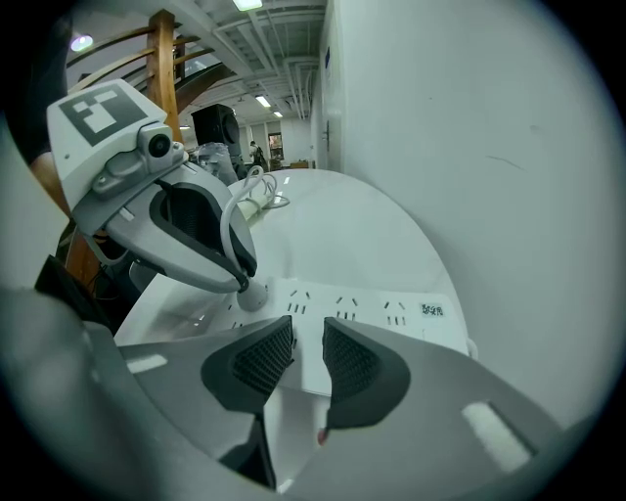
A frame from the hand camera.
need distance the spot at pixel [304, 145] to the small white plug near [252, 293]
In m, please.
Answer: 5.453
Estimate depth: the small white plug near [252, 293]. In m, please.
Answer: 0.128
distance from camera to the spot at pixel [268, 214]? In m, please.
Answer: 0.343
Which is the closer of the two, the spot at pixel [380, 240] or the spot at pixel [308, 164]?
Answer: spot at pixel [380, 240]
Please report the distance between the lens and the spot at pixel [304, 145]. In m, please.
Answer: 4.364
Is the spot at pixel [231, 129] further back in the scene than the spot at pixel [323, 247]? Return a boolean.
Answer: true
